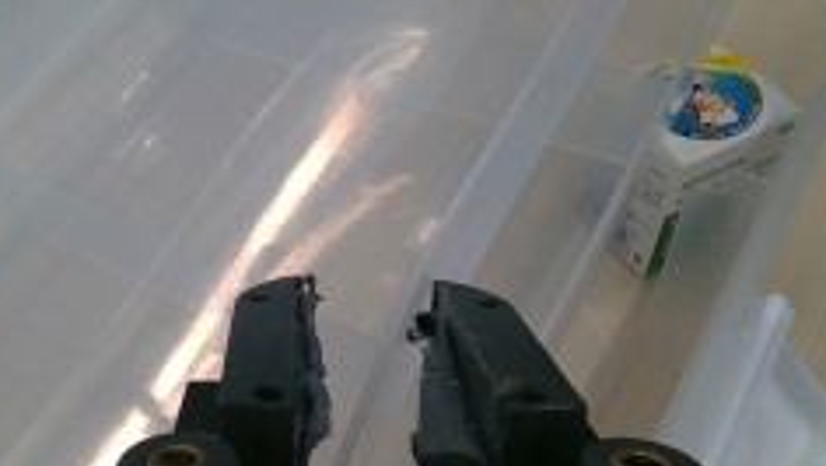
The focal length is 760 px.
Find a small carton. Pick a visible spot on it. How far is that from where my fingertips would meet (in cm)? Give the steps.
Where the fingertips would meet: at (369, 359), depth ≈ 11.4 cm
Small carton: at (733, 120), depth ≈ 24.3 cm
Forward = object depth - fingertip depth = 24.3 - 11.4 = 12.9 cm
Right of the fingertips ≈ 12.8 cm
Down from the fingertips ≈ -6.8 cm
Straight-line distance = √(forward² + right² + down²) = √(12.9² + 12.8² + (-6.8)²) = 19.4 cm
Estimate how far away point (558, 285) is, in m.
0.303
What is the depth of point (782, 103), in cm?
24.4
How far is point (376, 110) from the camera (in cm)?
37.0
